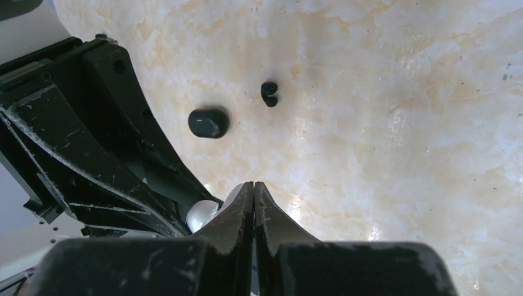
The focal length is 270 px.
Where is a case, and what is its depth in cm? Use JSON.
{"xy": [208, 123], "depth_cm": 33.8}
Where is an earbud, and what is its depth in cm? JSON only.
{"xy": [269, 94], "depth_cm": 28.1}
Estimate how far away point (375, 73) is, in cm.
22.0
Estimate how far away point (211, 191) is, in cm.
42.8
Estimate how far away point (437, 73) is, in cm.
19.4
